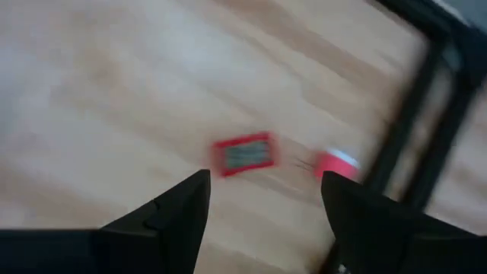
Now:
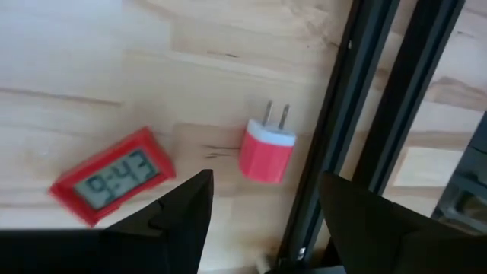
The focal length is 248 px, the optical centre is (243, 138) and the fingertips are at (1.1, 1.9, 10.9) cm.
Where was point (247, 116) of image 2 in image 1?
[327, 145]
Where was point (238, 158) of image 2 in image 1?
[312, 173]
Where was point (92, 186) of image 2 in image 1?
[231, 153]
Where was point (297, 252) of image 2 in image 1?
[337, 269]
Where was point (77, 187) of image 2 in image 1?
[224, 150]
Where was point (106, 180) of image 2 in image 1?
[240, 152]
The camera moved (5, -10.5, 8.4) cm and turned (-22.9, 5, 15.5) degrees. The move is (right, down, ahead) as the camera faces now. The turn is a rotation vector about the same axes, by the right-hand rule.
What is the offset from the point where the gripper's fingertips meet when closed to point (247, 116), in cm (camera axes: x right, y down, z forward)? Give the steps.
Match in image 1: (327, 145)
Lens distortion: small
Without the rotation = (327, 145) rotated by (22.9, -5, -15.5) degrees = (295, 22)
Parallax in y = 22 - 116 = -94 px
Pixels from centre = 22 - 138 = -116 px
Depth = (focal length · move down - pixels from centre · move ahead) / parallax = (248 · (-10.5) - (-116) · 8.4) / (-94) = (-2604 - (-974.4)) / (-94) = -1629.6 / (-94) = 17.3 cm
Right of the camera = (x - centre x) · depth / focal length = (247 - 243) · 17.3 / 248 = 0.3 cm
Down from the camera = (y - centre y) · depth / focal length = (116 - 138) · 17.3 / 248 = -1.5 cm
From the fingertips = (right, down, depth) - fingertips = (0.3, -1.5, 17.3) - (1.1, 1.9, 10.9) = (-0.8, -3.4, 6.4) cm
Between the fingers? no
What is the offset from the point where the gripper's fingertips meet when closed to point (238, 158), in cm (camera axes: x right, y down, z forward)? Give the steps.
Match in image 1: (312, 173)
Lens distortion: small
Without the rotation = (312, 173) rotated by (22.9, -5, -15.5) degrees = (285, 56)
Parallax in y = 56 - 158 = -102 px
Pixels from centre = 56 - 138 = -82 px
Depth = (focal length · move down - pixels from centre · move ahead) / parallax = (248 · (-10.5) - (-82) · 8.4) / (-102) = (-2604 - (-688.8)) / (-102) = -1915.2 / (-102) = 18.8 cm
Right of the camera = (x - centre x) · depth / focal length = (238 - 243) · 18.8 / 248 = -0.4 cm
Down from the camera = (y - centre y) · depth / focal length = (158 - 138) · 18.8 / 248 = 1.5 cm
From the fingertips = (right, down, depth) - fingertips = (-0.4, 1.5, 18.8) - (1.1, 1.9, 10.9) = (-1.5, -0.4, 7.9) cm
Between the fingers? no
